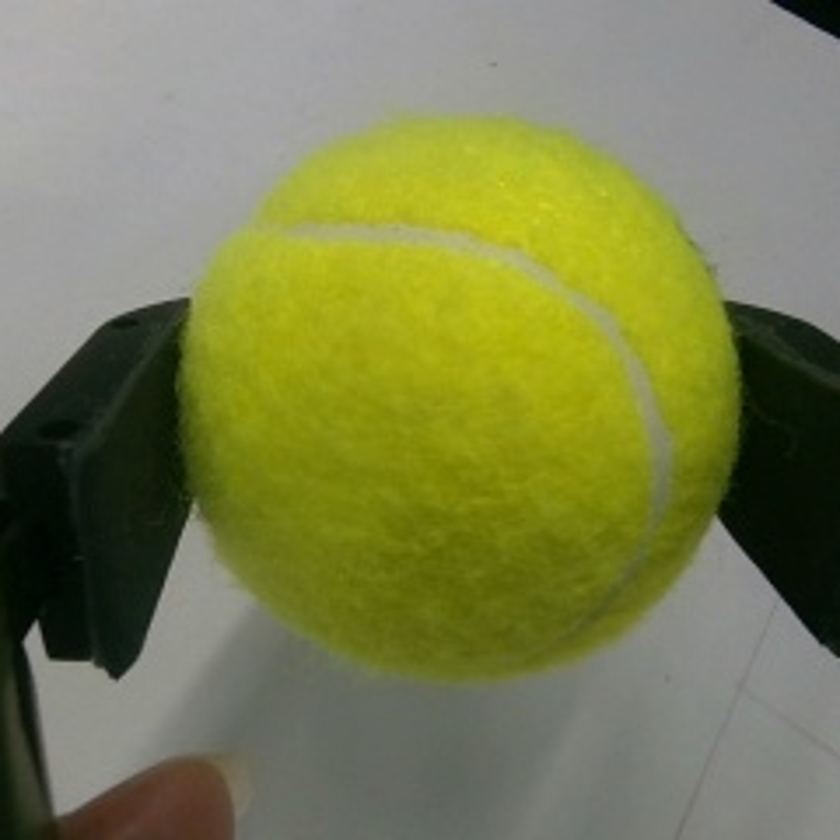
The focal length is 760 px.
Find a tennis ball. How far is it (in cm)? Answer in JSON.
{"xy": [463, 369], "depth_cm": 7.8}
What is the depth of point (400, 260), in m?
0.080
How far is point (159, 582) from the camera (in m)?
0.094
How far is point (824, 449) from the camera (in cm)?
8.6
